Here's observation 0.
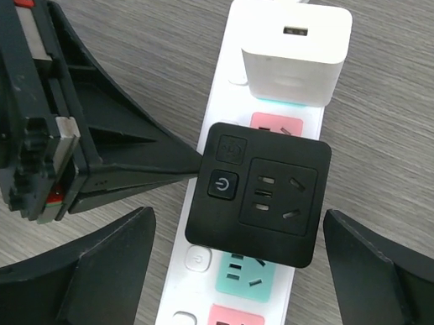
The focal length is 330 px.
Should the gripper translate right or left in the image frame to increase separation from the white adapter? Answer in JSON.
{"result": "left"}
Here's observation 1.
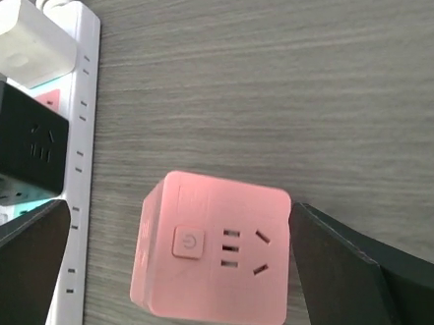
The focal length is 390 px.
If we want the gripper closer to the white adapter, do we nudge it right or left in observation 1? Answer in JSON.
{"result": "left"}
